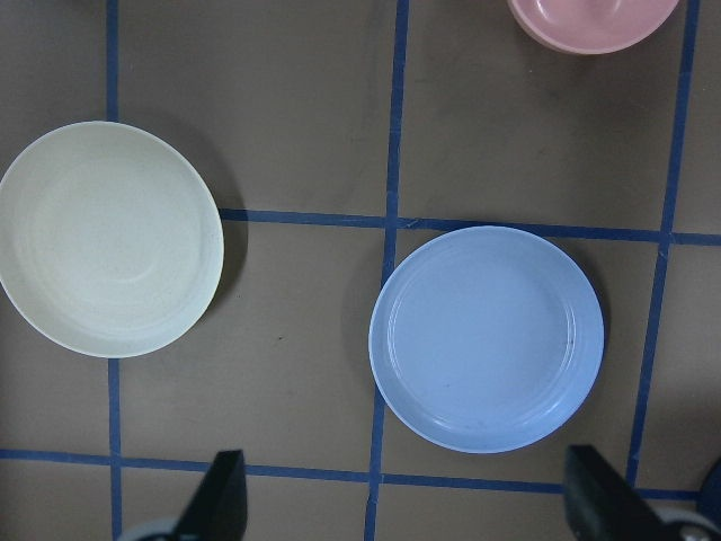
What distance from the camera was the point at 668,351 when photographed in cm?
47.1

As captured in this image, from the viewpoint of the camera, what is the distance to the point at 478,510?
1.639 ft

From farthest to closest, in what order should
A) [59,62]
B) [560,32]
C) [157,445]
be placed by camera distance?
[157,445] > [59,62] > [560,32]

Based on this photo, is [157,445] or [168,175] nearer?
[168,175]

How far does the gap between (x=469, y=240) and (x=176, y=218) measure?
10.02 inches

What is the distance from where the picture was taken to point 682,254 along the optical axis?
1.502 feet

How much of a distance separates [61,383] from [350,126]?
1.177 feet

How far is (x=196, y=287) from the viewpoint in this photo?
0.459 metres

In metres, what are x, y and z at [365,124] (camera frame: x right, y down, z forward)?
(0.003, -0.127, 0.450)

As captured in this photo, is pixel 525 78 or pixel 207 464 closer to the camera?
pixel 525 78

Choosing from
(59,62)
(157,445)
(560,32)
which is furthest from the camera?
(157,445)

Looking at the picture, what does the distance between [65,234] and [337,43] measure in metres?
0.290

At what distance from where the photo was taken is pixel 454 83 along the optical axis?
44.3 centimetres

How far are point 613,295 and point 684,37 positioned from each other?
223mm

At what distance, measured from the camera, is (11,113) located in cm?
46.0

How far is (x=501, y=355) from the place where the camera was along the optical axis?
47.2 centimetres

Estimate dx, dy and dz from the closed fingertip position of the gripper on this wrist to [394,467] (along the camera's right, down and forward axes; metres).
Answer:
(0.019, 0.127, 0.334)

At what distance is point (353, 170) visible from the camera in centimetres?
45.6

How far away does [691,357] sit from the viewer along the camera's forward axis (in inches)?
18.55

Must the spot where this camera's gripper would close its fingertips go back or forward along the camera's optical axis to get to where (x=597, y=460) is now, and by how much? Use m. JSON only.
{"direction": "back", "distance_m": 0.026}

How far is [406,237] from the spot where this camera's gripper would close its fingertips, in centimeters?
31.7

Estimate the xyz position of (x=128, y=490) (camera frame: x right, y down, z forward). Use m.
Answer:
(-0.224, 0.210, 0.502)

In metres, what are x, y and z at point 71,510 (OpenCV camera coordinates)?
(-0.282, 0.231, 0.506)

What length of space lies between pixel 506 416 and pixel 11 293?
452 mm

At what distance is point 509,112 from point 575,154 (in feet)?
0.221

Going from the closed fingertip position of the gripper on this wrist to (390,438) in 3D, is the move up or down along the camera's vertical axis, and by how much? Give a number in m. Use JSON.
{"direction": "down", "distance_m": 0.099}
